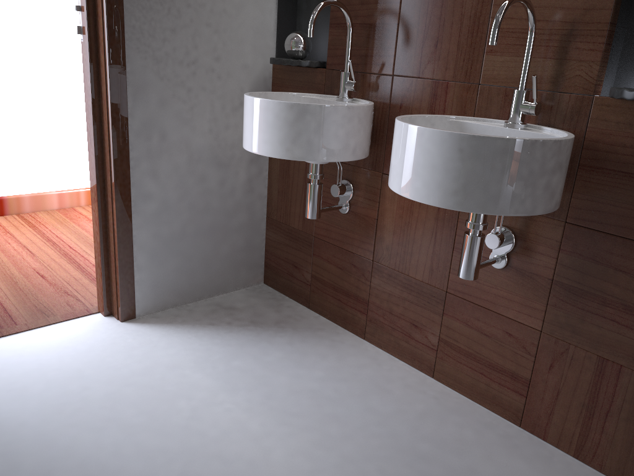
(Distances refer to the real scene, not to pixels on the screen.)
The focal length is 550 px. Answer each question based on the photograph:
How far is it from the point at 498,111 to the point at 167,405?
1.26 m

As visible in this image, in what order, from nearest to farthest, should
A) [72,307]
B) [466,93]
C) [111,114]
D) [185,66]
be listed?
[466,93], [111,114], [185,66], [72,307]

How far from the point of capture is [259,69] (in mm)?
2155

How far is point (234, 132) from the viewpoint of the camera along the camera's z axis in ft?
7.09

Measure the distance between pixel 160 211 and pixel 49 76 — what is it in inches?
64.2

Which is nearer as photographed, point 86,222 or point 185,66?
point 185,66

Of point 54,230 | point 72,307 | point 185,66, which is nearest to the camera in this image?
point 185,66

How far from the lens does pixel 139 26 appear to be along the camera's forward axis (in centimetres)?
180

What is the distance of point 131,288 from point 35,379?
1.54ft

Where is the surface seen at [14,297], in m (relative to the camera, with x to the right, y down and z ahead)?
(-1.20, 0.24, 2.18)

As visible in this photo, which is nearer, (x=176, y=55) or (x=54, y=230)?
(x=176, y=55)

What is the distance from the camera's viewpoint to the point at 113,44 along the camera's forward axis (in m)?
1.76

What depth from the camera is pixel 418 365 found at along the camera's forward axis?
1877 millimetres

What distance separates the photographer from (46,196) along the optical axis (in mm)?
3252

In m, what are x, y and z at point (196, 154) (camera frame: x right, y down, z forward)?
(-0.45, -0.31, 2.07)

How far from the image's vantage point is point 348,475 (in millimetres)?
1389

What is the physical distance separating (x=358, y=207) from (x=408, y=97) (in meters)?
0.43

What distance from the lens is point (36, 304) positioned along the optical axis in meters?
2.14

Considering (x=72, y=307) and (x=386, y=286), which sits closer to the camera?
(x=386, y=286)

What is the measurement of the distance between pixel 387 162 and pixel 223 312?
90 cm

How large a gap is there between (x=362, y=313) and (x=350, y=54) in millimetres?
914

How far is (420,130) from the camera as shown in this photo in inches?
47.6

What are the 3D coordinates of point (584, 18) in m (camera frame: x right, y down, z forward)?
(0.64, -0.52, 1.31)
